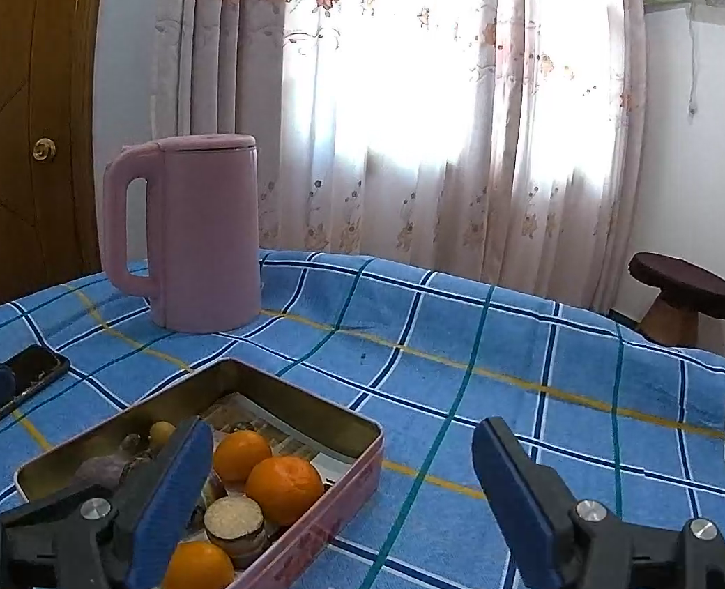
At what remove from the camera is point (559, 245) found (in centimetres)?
194.4

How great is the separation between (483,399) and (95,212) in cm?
103.0

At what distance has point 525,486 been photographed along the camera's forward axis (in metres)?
0.083

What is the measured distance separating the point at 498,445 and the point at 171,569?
173 millimetres

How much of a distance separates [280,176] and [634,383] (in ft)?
3.113

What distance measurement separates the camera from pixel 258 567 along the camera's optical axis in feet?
0.529

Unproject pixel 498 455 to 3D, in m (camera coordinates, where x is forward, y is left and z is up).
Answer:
(0.097, -0.034, -0.040)

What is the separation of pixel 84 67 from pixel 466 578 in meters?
1.201

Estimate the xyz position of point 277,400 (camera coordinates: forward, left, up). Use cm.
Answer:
(31.5, 6.5, -8.1)

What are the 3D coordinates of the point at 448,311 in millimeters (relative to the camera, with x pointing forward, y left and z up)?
(456, -93, -18)

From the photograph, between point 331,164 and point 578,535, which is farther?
point 331,164

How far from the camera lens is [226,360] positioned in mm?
324

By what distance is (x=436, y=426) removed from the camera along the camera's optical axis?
0.337m

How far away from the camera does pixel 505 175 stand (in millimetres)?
1479

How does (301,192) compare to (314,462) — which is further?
(301,192)

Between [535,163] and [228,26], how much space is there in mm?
1260

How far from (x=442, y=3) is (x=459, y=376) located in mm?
1238

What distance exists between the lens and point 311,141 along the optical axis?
3.567ft

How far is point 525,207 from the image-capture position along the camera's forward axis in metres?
1.627

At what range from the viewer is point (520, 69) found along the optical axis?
4.413 feet

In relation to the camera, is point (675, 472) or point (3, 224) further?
point (3, 224)

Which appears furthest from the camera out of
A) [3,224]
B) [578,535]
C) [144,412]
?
[3,224]

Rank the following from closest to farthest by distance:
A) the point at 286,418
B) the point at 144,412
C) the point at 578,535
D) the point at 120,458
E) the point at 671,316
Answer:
1. the point at 578,535
2. the point at 120,458
3. the point at 144,412
4. the point at 286,418
5. the point at 671,316
